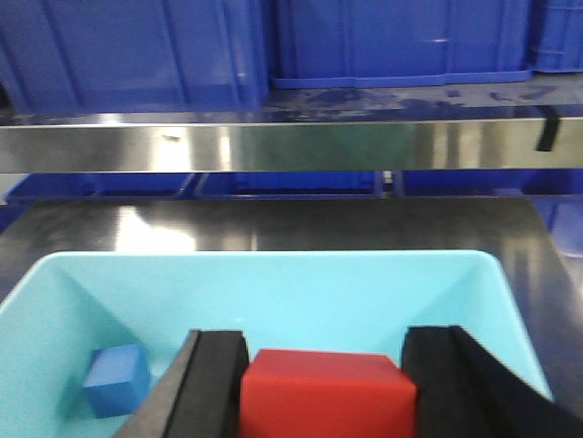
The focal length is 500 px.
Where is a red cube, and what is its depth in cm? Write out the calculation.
Position in the image: (328, 418)
Edges: (240, 416), (414, 416)
Size in pixels = 414 - 240 = 174 px
Physical size ≈ 3.3 cm
Distance from the camera = focal length * physical size / size in pixels = 500 * 3.3 / 174 = 9.5 cm
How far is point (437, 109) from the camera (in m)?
0.580
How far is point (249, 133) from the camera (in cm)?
55.4
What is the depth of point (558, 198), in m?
1.046
